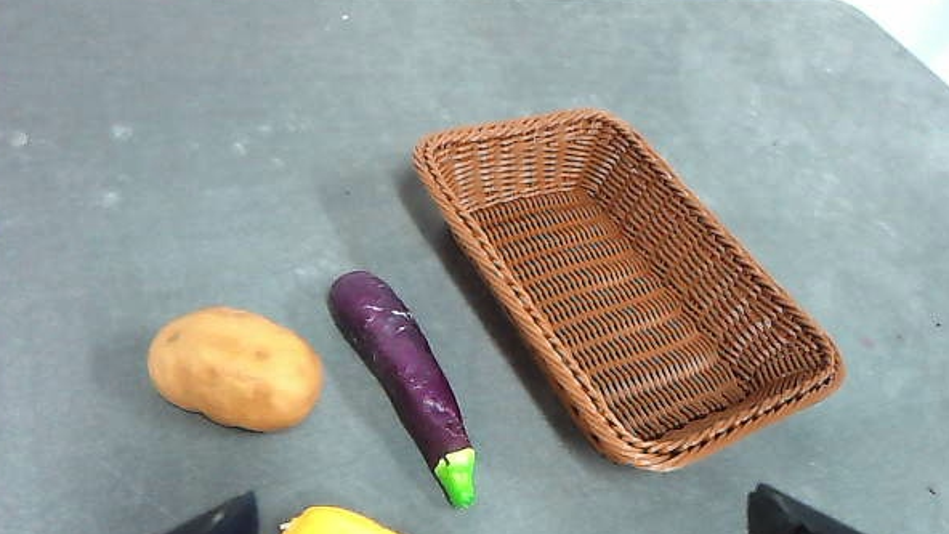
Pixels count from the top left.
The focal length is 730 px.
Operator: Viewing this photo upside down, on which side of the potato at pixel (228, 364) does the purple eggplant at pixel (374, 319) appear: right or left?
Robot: Left.
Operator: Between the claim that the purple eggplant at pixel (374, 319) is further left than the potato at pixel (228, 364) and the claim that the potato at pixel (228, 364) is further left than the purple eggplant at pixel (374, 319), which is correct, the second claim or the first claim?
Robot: The second claim.
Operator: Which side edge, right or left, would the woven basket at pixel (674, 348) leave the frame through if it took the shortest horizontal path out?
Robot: Right.
